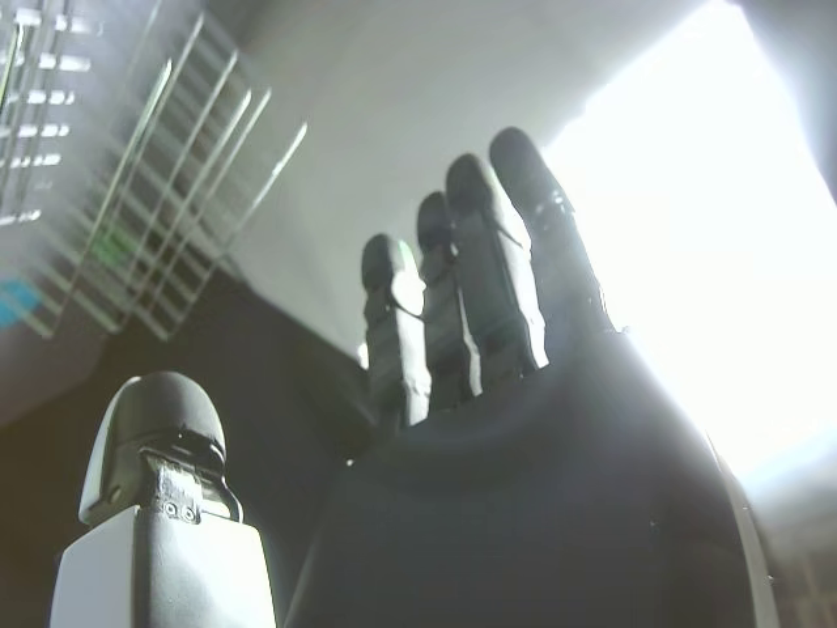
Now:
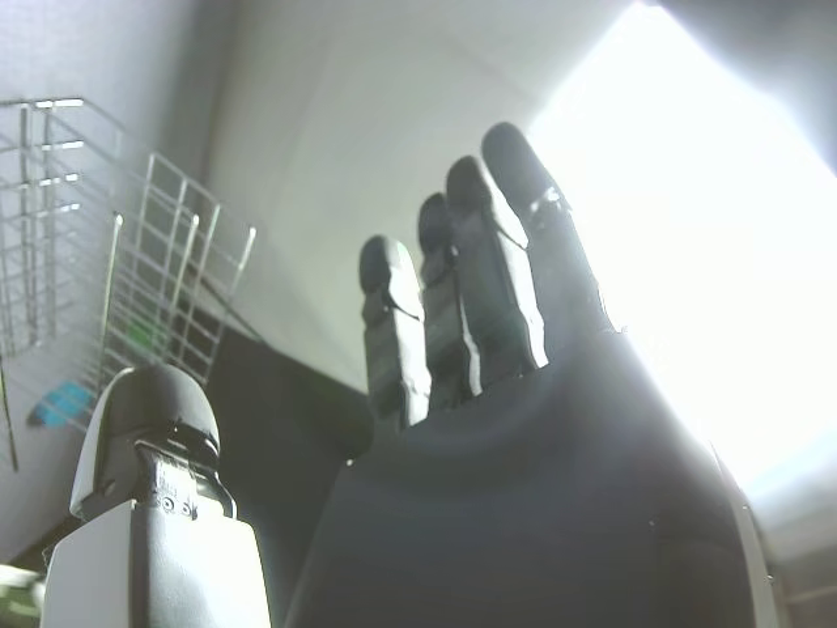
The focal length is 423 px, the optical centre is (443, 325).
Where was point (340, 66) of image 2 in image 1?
out of view
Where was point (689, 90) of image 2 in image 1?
[742, 101]
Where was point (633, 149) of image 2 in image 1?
[677, 147]
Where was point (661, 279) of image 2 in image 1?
[670, 281]
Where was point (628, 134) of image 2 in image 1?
[676, 130]
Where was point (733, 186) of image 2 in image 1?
[757, 202]
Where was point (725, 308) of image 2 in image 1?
[721, 320]
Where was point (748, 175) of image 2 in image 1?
[774, 195]
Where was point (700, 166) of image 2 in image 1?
[733, 177]
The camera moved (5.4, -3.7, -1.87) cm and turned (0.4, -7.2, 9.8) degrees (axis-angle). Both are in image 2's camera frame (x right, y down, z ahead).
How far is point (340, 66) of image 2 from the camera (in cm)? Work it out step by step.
Same point in image 1: out of view, so can't triangulate
Depth by eye ≈ 36.6 cm
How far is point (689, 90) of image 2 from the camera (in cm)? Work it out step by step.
Same point in image 1: (742, 101)
Lens distortion: small
With the camera's turn undone = (742, 101) rotated by (-0.4, 7.2, -9.8) degrees = (779, 26)
Disparity in x = 779 − 689 = 90 px
Pixels from centre = 779 − 443 = 336 px
Depth = (focal length × move right − pixels from centre × move ahead) / disparity = (423 × 5.4 − 336 × (-1.87)) / 90 = (2284.2 − (-628.32)) / 90 = 2912.52 / 90 = 32.4 cm
